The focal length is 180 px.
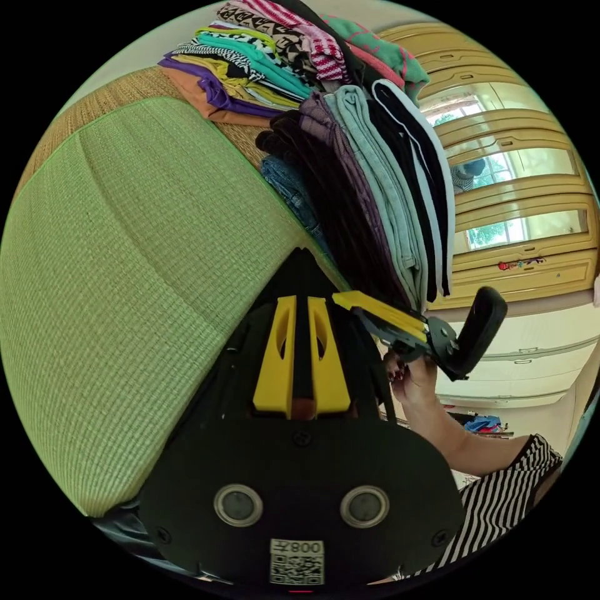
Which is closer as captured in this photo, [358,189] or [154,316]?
[154,316]

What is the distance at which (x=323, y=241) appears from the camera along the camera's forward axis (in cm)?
29.9

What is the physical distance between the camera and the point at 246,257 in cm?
23.2

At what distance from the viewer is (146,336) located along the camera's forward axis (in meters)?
0.147

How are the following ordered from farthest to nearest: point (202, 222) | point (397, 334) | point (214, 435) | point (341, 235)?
point (341, 235) → point (202, 222) → point (397, 334) → point (214, 435)

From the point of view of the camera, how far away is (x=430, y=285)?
29.3cm

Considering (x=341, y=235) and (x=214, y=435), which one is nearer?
(x=214, y=435)

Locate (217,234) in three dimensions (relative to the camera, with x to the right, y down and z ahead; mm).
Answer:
(-113, -95, 208)

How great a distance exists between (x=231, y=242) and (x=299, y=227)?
13.0 centimetres

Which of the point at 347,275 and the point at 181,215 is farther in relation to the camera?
the point at 347,275

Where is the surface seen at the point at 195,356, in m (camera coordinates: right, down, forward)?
(-0.128, 0.062, 0.182)

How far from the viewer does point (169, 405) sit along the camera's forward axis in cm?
15.2

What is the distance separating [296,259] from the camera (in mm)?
282

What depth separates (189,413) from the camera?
0.533 ft

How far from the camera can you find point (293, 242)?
0.939ft

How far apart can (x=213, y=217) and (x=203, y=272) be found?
8.0cm

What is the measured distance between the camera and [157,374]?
0.492ft

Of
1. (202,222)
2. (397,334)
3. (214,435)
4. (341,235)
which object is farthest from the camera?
(341,235)

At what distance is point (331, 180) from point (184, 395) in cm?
34.8

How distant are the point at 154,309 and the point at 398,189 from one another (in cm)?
34.7

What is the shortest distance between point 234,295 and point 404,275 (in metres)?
0.304

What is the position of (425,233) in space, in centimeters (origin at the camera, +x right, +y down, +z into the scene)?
(19.7, -11.4, 22.6)

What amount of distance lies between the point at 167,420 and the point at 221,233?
0.252 metres
